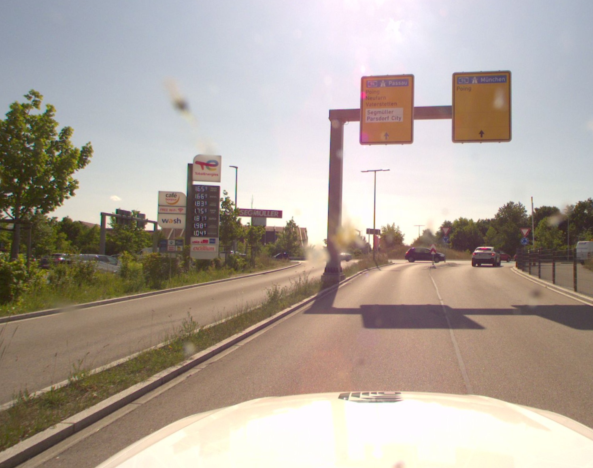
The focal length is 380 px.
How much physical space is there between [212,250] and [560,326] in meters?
17.1

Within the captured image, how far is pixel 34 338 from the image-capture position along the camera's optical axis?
7.02 meters

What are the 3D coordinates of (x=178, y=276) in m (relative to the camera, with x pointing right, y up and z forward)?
(-4.29, -1.62, 15.58)

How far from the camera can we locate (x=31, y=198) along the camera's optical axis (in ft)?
37.3

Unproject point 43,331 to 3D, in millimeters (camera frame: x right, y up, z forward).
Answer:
(-4272, -1690, 7544)

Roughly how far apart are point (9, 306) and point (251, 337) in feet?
19.5

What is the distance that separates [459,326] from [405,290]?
19.7ft

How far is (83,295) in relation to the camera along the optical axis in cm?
1136

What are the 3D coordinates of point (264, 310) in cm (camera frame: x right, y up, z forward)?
(-64, -170, 888)

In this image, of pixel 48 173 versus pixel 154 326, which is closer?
pixel 154 326

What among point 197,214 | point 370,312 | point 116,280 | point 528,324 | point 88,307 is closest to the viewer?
point 528,324

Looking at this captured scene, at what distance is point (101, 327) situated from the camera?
25.7 feet

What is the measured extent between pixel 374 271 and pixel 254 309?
15.4m

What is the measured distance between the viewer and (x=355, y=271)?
20482 millimetres

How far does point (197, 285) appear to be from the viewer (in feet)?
48.8

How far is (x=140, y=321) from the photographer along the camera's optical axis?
330 inches

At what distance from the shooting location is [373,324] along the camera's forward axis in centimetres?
733

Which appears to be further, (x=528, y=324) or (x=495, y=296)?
(x=495, y=296)

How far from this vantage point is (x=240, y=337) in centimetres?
670

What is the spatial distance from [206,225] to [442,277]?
12.2 meters

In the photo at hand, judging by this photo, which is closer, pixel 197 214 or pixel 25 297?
pixel 25 297

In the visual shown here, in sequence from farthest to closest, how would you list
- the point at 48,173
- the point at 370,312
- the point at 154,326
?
1. the point at 48,173
2. the point at 370,312
3. the point at 154,326

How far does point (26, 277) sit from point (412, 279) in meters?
13.2
